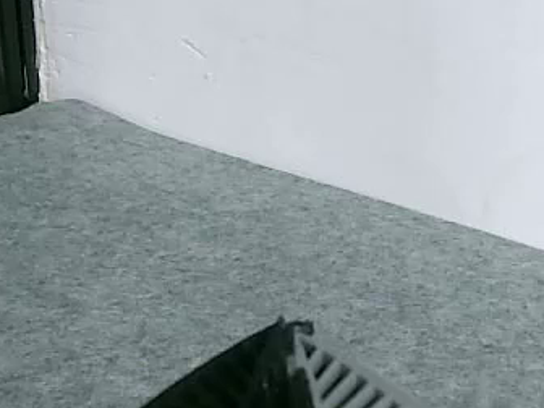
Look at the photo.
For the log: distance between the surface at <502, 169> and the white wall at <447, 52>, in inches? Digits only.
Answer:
3.2
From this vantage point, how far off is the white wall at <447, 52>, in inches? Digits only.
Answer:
17.8
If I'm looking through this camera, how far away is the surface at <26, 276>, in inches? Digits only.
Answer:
15.9
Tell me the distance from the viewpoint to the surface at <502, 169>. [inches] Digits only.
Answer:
18.2
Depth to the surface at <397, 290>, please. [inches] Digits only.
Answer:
16.6
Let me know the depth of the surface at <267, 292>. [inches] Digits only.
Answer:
16.1
